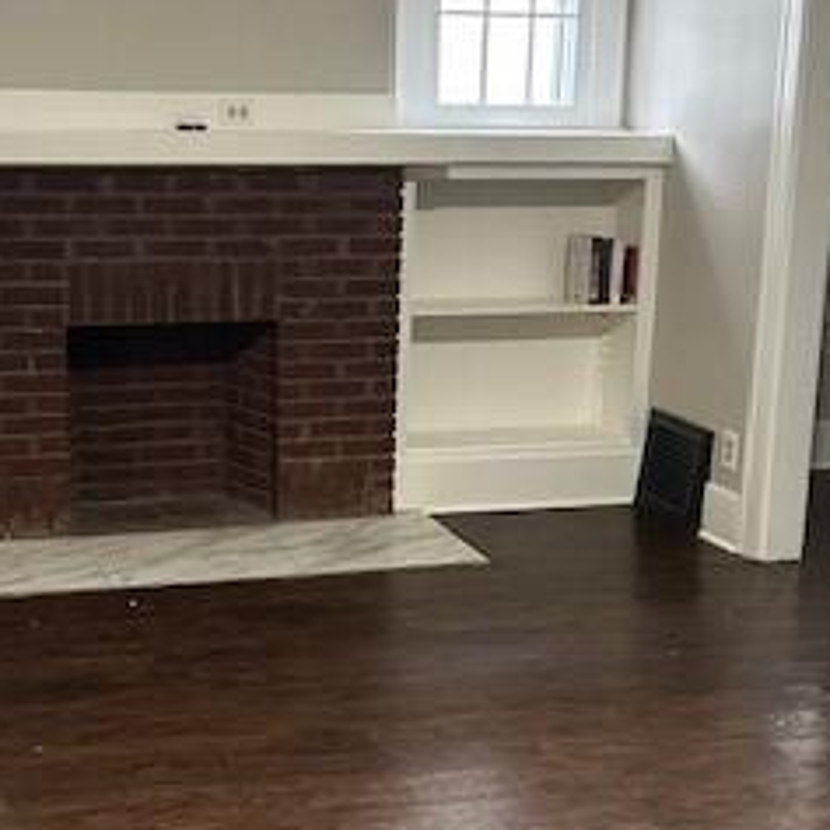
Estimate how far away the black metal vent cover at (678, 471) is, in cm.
556.2
